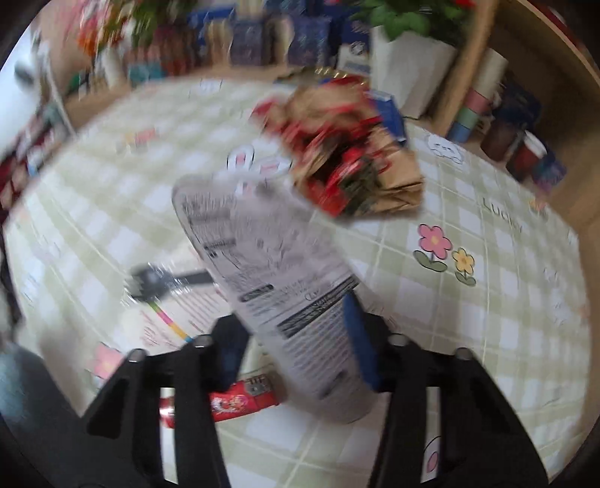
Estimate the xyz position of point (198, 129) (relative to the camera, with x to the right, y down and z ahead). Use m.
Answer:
(-0.145, -0.157, 0.277)

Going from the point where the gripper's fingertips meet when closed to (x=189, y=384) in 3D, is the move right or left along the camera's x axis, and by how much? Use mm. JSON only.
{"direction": "left", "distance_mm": 34}

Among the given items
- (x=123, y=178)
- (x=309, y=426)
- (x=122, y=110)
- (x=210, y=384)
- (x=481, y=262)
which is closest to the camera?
(x=210, y=384)

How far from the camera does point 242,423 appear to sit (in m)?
0.113

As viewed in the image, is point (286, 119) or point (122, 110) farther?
point (122, 110)

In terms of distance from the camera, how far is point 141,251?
174mm

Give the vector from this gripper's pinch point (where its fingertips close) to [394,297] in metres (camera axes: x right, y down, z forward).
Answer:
(0.073, 0.009, 0.039)

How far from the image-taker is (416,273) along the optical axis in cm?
18.0

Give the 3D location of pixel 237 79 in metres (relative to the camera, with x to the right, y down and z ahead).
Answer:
(-0.159, -0.411, 0.469)

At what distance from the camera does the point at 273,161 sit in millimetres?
242

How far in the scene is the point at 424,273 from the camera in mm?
180

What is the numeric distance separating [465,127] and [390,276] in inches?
15.92

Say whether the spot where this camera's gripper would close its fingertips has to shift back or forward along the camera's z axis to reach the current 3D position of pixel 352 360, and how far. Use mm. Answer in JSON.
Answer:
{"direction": "back", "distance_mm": 23}

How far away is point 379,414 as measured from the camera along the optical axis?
120 millimetres

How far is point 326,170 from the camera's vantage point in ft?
0.560

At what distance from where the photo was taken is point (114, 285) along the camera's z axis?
6.04 inches

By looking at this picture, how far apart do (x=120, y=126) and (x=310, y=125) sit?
40.1 cm

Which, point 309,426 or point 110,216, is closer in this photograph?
point 309,426

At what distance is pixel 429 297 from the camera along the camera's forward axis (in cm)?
16.8

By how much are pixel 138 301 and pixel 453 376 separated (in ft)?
0.636

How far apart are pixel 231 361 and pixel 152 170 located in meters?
0.254

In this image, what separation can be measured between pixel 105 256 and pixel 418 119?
56.5 centimetres

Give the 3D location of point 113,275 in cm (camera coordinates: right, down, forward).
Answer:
(-17.1, 3.2, 15.8)

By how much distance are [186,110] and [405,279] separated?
40.0 cm

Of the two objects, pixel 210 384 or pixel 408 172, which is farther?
pixel 408 172

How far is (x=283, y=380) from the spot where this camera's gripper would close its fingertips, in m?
0.057

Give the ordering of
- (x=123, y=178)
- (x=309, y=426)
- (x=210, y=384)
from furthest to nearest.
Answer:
(x=123, y=178) → (x=309, y=426) → (x=210, y=384)
